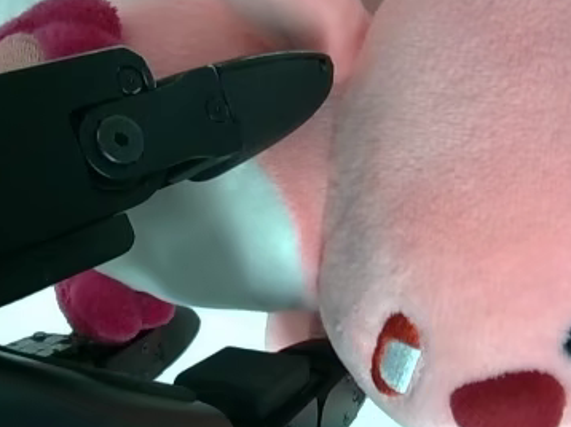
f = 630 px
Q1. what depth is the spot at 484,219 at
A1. 4.2in

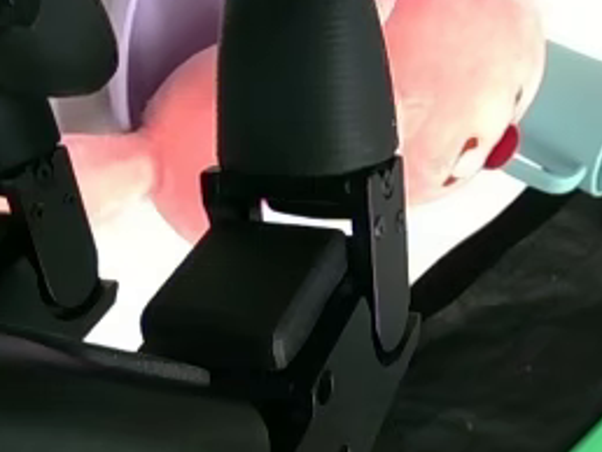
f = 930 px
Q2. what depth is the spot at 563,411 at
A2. 37.8in

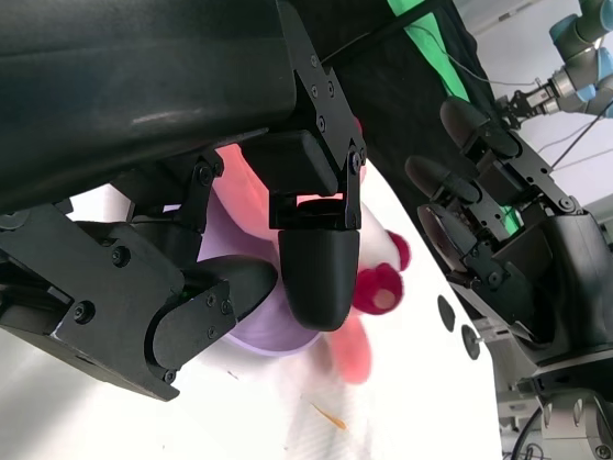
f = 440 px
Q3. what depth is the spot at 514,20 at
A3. 66.5in

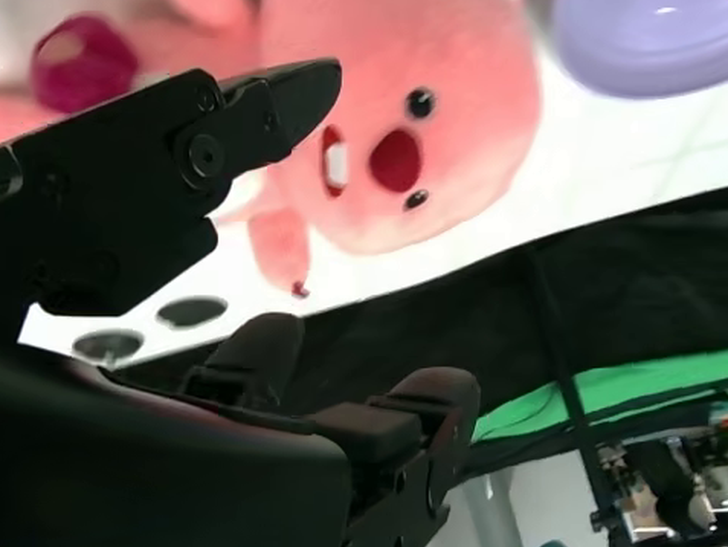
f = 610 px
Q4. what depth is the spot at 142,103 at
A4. 3.4in

